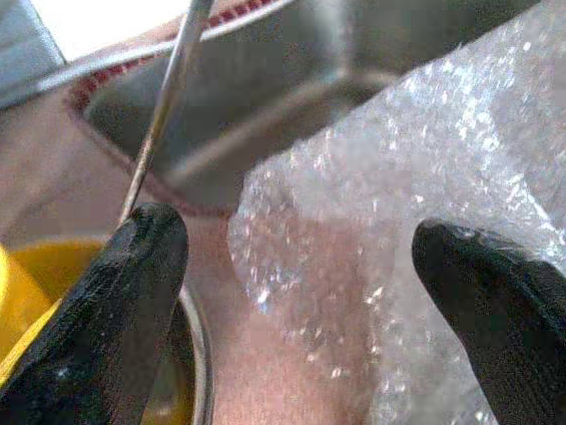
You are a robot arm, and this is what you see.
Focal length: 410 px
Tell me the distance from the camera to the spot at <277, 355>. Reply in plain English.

The spot at <277, 355> lies at roughly 14.6 centimetres from the camera.

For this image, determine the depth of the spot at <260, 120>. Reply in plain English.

The spot at <260, 120> appears at a camera distance of 54.0 centimetres.

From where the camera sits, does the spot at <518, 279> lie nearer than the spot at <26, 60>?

Yep.

